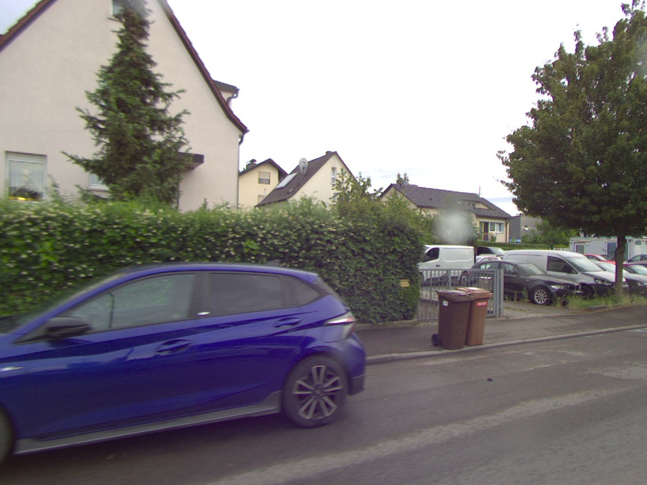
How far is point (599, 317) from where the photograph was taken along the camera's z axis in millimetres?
10060

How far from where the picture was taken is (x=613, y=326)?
30.4ft

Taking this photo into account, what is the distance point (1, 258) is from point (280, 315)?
4395 mm

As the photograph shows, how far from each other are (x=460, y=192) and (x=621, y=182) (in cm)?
4481

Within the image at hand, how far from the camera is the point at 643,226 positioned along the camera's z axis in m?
13.4

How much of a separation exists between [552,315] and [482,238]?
108 ft

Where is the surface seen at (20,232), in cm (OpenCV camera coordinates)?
(-401, -12, 628)

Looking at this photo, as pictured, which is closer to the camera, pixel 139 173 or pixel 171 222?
pixel 171 222

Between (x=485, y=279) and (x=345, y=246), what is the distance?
165 inches

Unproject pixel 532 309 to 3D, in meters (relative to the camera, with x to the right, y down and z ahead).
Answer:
(5.38, 1.65, 11.17)

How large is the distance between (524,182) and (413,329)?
7.71 m

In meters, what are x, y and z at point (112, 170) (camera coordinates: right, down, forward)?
(-4.04, -1.33, 9.01)

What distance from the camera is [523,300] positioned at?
13600 mm

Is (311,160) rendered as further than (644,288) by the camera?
Yes

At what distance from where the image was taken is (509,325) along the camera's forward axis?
8.91 metres

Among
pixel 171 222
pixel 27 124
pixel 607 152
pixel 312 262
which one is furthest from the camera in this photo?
pixel 27 124

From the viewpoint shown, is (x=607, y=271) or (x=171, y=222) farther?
(x=607, y=271)

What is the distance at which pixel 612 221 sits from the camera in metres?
13.4

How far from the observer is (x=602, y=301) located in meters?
12.3

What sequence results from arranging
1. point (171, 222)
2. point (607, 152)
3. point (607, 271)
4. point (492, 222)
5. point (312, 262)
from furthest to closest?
point (492, 222) > point (607, 271) > point (607, 152) > point (312, 262) > point (171, 222)

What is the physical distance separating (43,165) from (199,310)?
1243 cm

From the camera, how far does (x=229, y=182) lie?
16.0 m

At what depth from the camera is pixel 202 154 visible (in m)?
15.5
